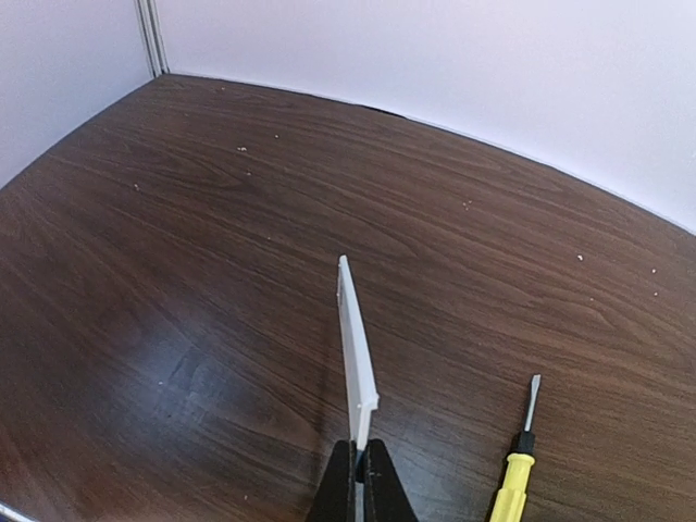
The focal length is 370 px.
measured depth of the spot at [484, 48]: 40.7 centimetres
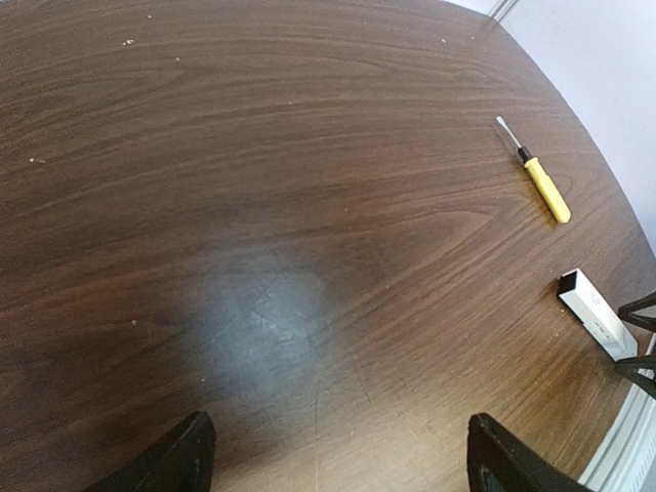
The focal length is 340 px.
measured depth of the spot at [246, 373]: 17.3 centimetres
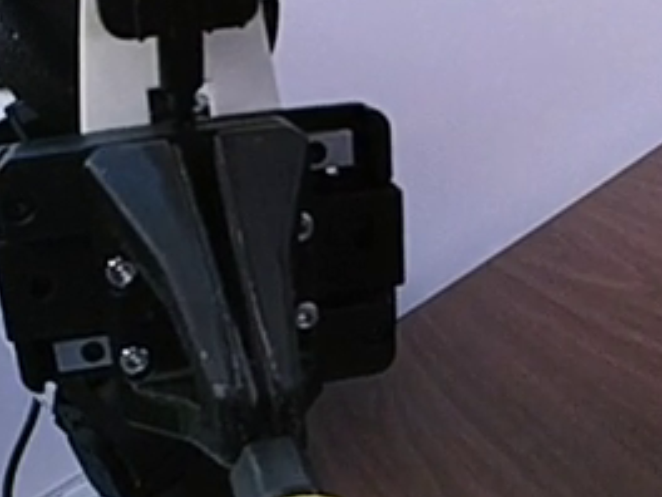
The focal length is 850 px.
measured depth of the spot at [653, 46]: 75.0 centimetres
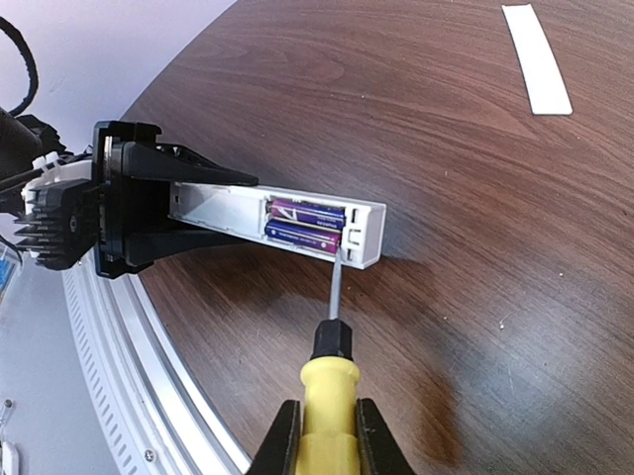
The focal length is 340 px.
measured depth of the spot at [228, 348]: 21.3 centimetres
